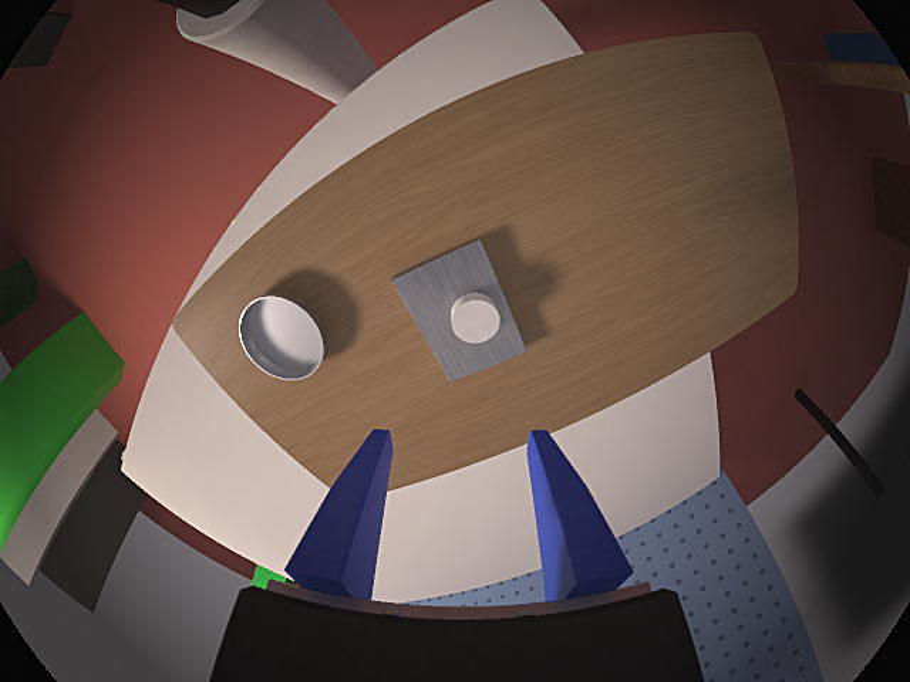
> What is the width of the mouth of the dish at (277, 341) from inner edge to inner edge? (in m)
0.070
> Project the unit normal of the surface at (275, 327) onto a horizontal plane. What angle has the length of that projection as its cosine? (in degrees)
90
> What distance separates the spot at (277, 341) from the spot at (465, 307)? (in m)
0.150
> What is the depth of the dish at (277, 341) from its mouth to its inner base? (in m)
0.011
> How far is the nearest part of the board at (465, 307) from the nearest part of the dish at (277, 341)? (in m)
0.062
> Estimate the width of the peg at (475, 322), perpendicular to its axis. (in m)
0.031
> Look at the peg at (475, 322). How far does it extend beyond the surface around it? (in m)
0.012
